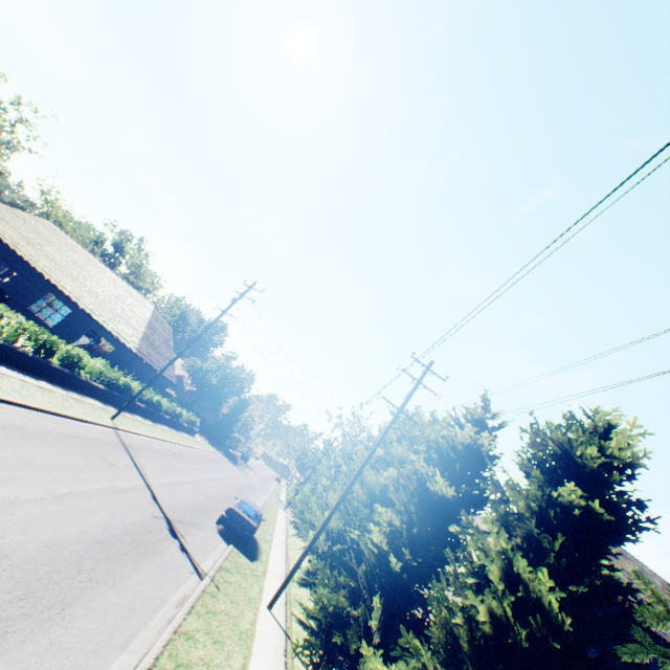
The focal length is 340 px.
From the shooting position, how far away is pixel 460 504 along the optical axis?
35.7 ft

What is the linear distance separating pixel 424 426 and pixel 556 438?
11.1 metres

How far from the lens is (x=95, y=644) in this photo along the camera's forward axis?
5641mm

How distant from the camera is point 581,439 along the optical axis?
6.84 metres

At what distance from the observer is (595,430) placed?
741 centimetres

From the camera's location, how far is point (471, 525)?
689cm

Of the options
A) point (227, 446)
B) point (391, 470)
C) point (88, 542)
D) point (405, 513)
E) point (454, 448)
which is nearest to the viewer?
point (88, 542)

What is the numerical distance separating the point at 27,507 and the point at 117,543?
2400 millimetres

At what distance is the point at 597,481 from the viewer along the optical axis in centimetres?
636

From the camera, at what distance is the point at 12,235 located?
29.8m

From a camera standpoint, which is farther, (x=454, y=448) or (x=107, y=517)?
(x=454, y=448)

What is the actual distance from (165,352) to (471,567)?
34619 mm

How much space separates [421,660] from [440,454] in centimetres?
710

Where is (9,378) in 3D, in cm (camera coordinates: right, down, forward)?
(-1261, 169, 1300)

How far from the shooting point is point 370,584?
10.4 metres

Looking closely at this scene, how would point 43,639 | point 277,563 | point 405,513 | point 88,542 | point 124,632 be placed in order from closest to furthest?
point 43,639
point 124,632
point 88,542
point 405,513
point 277,563

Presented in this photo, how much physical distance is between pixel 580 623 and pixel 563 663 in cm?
61

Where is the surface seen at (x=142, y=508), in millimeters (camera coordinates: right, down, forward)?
(-6792, 6125, 11844)

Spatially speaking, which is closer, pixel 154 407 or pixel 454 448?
pixel 454 448

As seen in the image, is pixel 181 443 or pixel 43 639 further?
pixel 181 443

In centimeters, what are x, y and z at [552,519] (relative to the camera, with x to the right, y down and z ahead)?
(387, 329, 596)

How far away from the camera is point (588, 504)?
19.5ft

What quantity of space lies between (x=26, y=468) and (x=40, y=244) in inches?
1254
